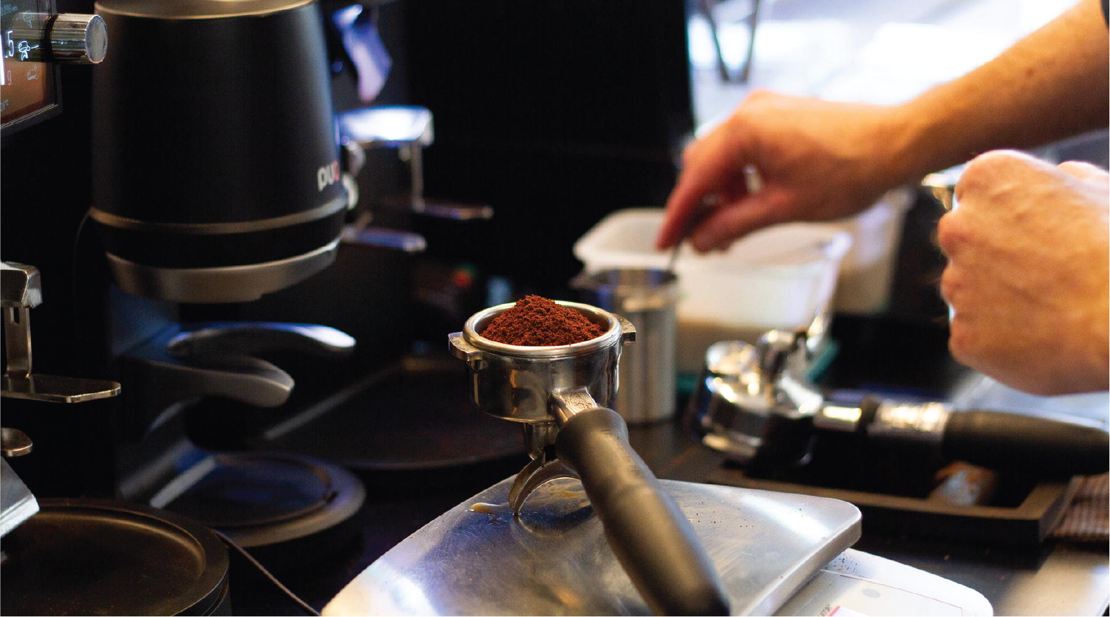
Question: What depth does the camera see the white plastic tub at (x=727, y=277) at, in cm?
Answer: 94.5 cm, roughly.

Question: Less than 57 cm from the camera: is that where point (x=865, y=66) is?
Answer: Nope.

Question: What's the camera depth reading for point (x=246, y=38), in cm?
Answer: I'd estimate 62.1 cm.

Question: From the camera's point of view, how much farther is point (x=791, y=62) than point (x=101, y=422), in cm?
Answer: 61.3 cm, approximately.

Question: Distance, the white plastic tub at (x=727, y=277) to point (x=246, y=38), in cm?
Answer: They're about 41.4 cm apart.

Question: how far is it point (x=865, y=66) to point (x=791, y=62)
(Unit: cm)
Answer: The distance is about 7.2 cm.

